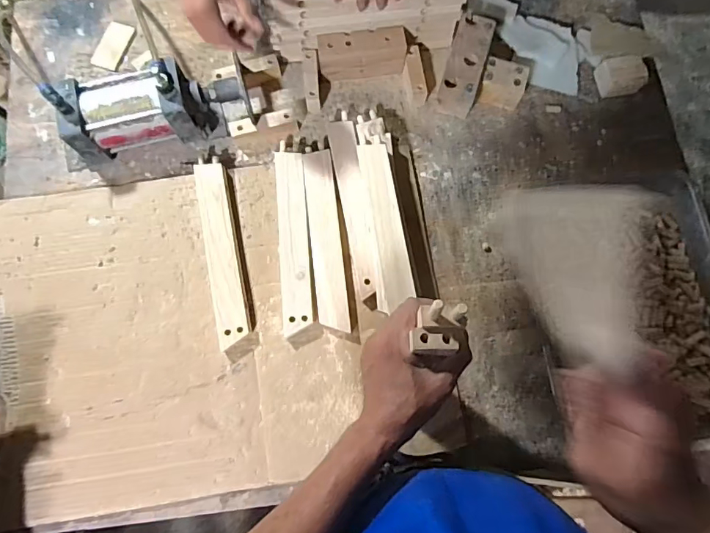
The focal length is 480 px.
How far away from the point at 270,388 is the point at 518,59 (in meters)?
0.678

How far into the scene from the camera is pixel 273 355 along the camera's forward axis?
0.714 m

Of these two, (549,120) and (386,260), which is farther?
(549,120)

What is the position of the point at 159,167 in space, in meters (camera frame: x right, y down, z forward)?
(-0.316, -0.159, 0.781)

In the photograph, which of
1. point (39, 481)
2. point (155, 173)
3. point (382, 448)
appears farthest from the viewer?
point (155, 173)

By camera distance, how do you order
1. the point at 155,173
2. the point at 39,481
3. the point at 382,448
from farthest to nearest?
the point at 155,173
the point at 39,481
the point at 382,448

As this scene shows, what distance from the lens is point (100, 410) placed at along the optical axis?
68.3 cm

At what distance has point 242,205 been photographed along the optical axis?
0.765 m

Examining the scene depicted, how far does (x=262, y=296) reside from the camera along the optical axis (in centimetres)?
73.4

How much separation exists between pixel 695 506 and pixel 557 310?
0.445 m

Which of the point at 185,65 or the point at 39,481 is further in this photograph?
the point at 185,65

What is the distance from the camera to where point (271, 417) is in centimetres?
69.3

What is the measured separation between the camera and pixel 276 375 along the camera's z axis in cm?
70.6

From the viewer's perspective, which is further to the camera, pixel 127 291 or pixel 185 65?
pixel 185 65

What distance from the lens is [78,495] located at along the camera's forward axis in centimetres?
65.7

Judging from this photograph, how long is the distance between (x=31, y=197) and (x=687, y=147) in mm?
1873

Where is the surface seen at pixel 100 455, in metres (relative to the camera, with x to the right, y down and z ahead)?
(-0.351, 0.261, 0.669)

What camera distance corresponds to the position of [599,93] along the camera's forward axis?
0.825 m

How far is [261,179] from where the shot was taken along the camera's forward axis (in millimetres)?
781

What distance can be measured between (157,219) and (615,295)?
711 mm

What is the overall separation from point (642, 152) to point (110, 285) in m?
0.872

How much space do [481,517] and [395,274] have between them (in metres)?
0.355

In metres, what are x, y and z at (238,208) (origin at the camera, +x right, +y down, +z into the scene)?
(-0.183, -0.092, 0.762)
